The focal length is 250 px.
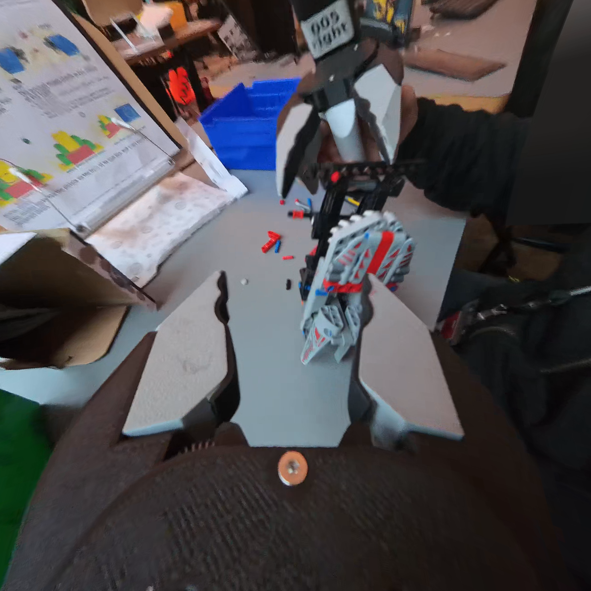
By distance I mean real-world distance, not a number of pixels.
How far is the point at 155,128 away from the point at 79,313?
13.30 inches

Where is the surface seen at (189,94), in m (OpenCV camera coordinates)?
(-1.040, -1.966, 2.431)

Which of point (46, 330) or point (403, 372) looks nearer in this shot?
point (403, 372)

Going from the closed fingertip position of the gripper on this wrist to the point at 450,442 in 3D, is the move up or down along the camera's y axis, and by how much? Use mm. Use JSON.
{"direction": "down", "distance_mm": 49}

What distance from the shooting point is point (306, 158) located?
0.720ft

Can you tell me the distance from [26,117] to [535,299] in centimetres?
64.0

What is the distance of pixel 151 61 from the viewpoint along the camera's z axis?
5.133ft

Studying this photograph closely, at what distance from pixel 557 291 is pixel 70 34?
2.283 feet

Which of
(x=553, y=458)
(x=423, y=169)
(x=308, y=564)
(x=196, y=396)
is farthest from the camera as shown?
(x=423, y=169)

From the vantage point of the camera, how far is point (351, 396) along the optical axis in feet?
0.251

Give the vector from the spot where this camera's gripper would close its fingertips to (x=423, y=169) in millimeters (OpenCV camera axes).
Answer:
(160, -142, 157)

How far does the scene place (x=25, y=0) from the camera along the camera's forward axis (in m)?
0.331

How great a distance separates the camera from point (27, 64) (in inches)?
12.89

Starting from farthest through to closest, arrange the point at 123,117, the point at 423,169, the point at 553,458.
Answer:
the point at 123,117
the point at 423,169
the point at 553,458

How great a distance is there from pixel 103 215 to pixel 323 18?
362 mm

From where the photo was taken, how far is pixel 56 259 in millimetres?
276

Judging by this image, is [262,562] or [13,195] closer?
[262,562]

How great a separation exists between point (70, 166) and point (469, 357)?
0.563 m

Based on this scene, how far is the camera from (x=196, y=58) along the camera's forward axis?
2.496 meters

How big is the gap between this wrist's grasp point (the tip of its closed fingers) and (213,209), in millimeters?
361

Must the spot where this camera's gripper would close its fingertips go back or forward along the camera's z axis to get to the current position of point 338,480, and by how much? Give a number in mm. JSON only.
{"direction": "back", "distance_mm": 104}

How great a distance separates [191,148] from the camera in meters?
0.541

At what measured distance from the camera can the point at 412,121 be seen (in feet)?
0.765

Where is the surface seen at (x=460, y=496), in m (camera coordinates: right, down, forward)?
(0.031, 0.038, 0.047)

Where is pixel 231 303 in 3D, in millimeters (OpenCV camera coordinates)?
(-86, 11, 335)

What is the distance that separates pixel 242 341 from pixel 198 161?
0.446 m

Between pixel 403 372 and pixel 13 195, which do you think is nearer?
pixel 403 372
